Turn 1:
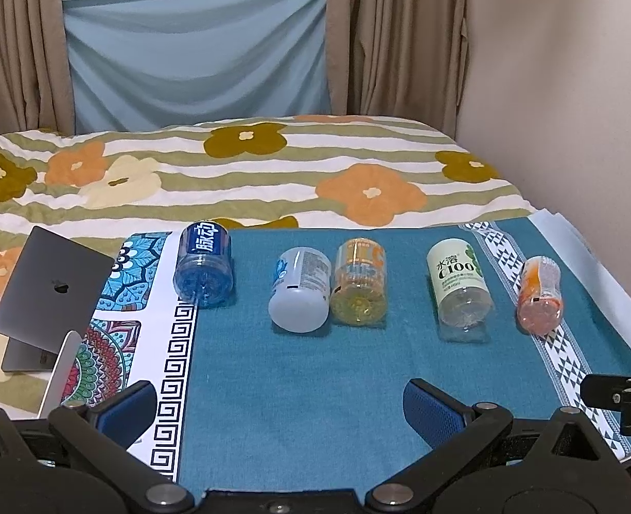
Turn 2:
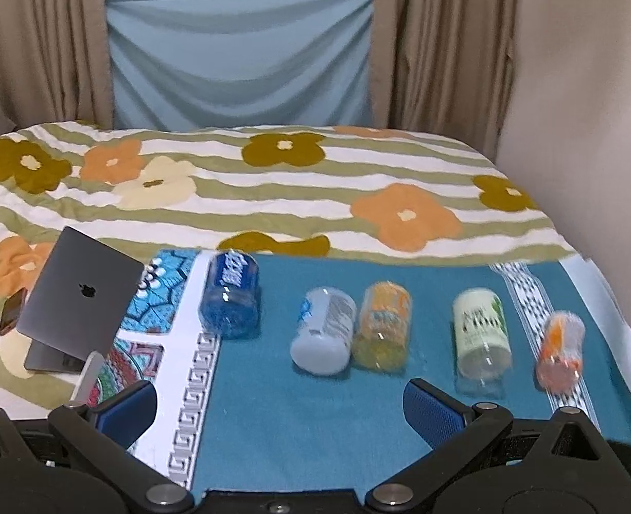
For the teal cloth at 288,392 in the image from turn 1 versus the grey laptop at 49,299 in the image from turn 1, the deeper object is the grey laptop.
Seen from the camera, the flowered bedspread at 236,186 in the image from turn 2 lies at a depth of 103.5 cm.
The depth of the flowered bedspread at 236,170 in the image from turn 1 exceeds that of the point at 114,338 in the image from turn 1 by 66.7 cm.
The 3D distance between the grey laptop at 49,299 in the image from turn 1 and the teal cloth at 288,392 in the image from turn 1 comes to 51.3 cm.
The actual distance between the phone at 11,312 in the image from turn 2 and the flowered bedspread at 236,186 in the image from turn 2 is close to 67.0 cm.
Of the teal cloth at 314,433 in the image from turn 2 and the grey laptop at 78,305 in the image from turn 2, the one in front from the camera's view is the teal cloth.
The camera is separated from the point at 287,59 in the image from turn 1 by 149.8 cm.
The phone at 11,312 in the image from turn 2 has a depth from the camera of 64.0 cm.
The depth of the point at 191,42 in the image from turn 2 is 135.1 cm.
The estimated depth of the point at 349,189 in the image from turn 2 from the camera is 104.4 cm.
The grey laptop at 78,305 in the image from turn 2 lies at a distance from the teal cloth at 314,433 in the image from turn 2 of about 51.9 cm.
